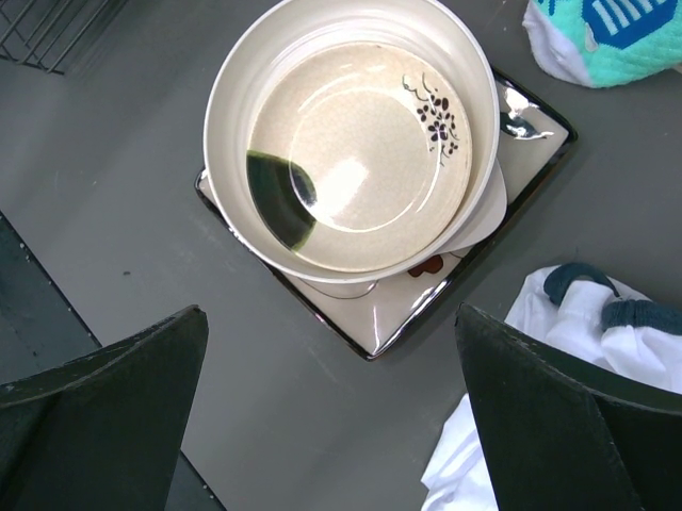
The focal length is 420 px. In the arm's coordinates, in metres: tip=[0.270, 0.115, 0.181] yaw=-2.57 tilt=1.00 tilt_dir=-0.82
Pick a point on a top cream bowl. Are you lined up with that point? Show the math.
Top cream bowl: at (296, 29)
Where the gripper would land, going straight down: (391, 309)
Gap right in the picture ≈ -0.058 m
Gap up in the picture ≈ 0.193 m
Picture right, in the arm's axes = (cos(yaw), sin(yaw)) = (cos(-2.57), sin(-2.57)) = (-0.841, -0.541)
Picture up, in the arm's axes = (-sin(yaw), cos(yaw)) = (0.541, -0.841)
Move = gap right · picture right + gap up · picture up = -0.058 · (-0.841, -0.541) + 0.193 · (0.541, -0.841) = (0.153, -0.131) m
New position = tip + move = (0.270, 0.115) + (0.153, -0.131) = (0.423, -0.016) m
Length of the move = √(0.153² + (-0.131)²) = 0.201 m
Lined up (within 0.02 m)? 0.201 ≥ 0.02, so no
